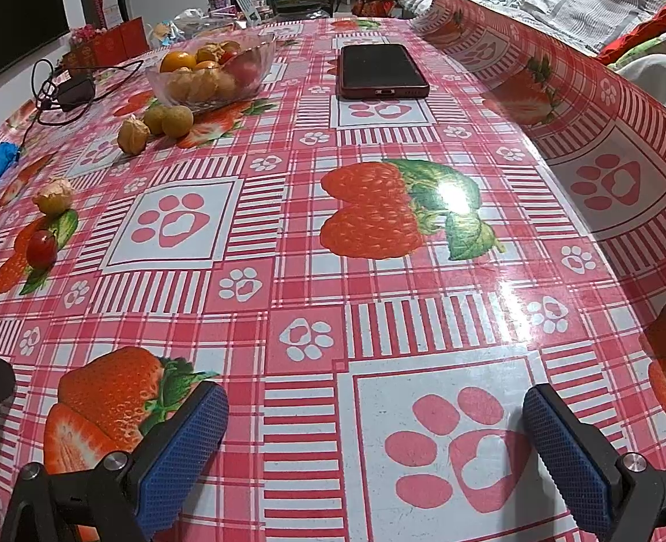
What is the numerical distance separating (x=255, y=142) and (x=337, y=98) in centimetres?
8.7

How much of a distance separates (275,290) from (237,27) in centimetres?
94.4

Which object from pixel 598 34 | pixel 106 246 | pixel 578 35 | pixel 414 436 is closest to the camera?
pixel 414 436

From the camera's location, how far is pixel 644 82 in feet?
1.32

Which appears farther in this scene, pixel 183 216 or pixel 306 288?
pixel 183 216

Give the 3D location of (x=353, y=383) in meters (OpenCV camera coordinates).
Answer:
(0.006, 0.038, 0.116)

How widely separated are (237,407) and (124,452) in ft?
0.16

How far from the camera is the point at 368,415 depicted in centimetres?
10.8

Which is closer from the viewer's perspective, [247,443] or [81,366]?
[247,443]

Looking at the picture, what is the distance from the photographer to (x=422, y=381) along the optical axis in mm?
113

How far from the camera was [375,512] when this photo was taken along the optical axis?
0.284 feet

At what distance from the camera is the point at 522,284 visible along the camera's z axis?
0.439 feet

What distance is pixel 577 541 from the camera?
0.07 metres

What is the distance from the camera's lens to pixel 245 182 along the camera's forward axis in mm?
197

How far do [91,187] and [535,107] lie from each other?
347 mm

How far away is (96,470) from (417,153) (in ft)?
0.70

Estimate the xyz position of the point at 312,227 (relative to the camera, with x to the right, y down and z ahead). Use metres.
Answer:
(-0.010, -0.021, 0.167)

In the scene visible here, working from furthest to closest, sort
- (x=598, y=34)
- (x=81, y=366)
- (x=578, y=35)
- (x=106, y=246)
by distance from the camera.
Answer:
(x=578, y=35)
(x=598, y=34)
(x=106, y=246)
(x=81, y=366)

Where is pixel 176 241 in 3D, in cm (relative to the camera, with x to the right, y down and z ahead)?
(-8.0, -1.5, 17.0)

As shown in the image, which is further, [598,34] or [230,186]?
[598,34]

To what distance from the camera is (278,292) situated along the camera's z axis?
14.3 centimetres

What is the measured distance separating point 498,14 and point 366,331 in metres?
0.35

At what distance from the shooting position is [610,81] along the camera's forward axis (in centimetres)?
14.5
